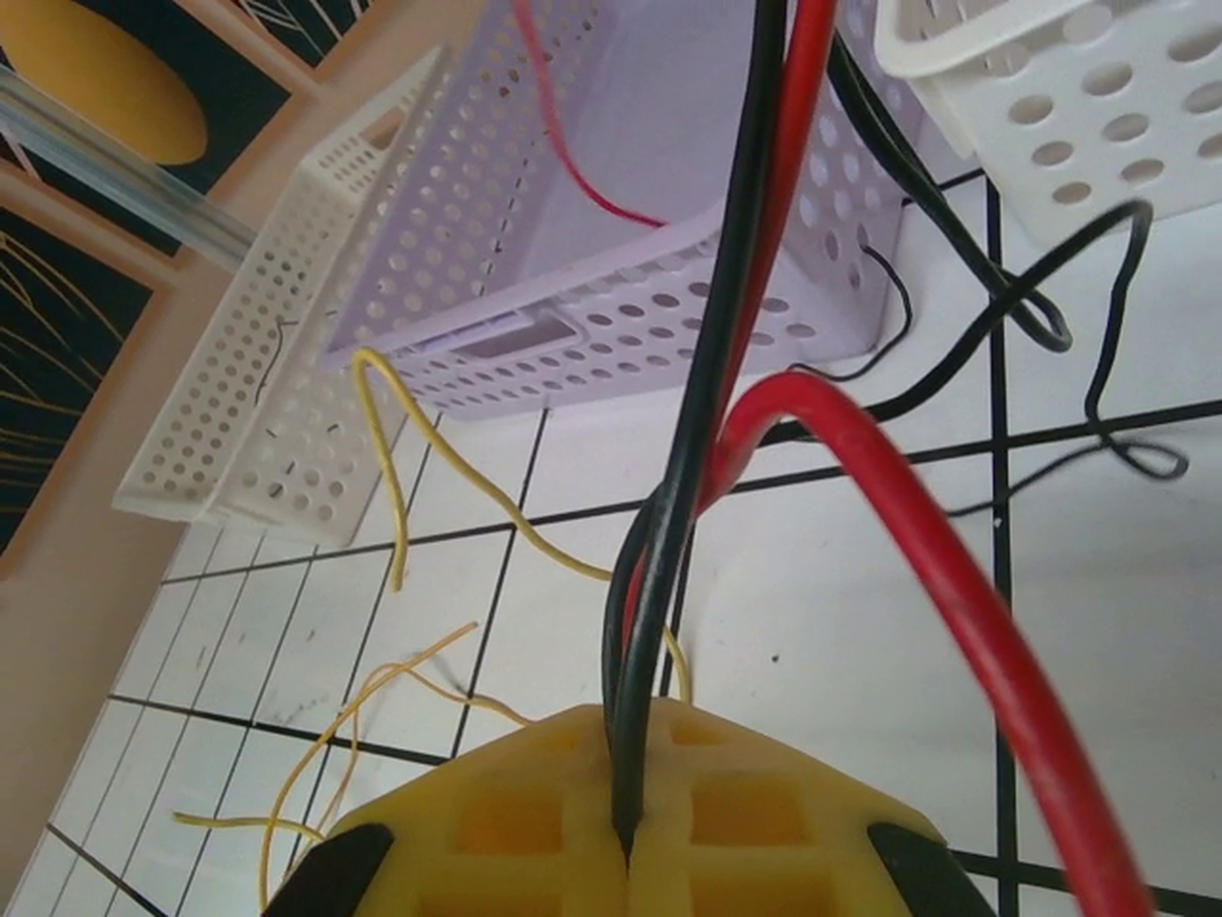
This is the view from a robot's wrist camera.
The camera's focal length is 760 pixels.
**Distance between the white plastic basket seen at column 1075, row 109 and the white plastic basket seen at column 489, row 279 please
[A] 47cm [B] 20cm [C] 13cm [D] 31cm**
D

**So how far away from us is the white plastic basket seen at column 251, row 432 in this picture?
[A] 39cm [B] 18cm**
A

